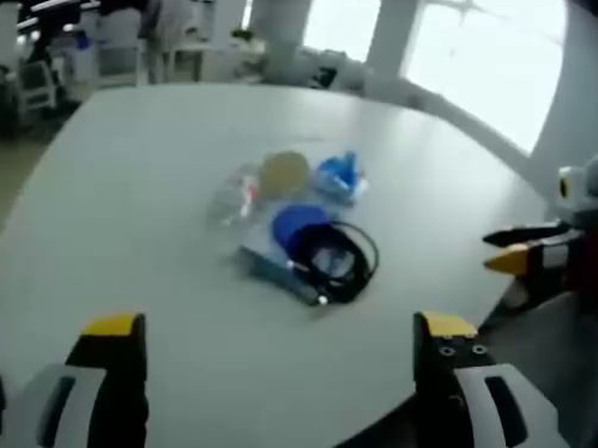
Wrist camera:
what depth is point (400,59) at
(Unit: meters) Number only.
2.323
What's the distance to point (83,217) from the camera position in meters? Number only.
0.268
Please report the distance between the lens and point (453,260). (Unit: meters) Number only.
0.401
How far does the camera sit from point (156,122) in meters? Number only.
0.533
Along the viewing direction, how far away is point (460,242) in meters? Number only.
0.450
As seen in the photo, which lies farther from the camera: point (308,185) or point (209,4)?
point (209,4)
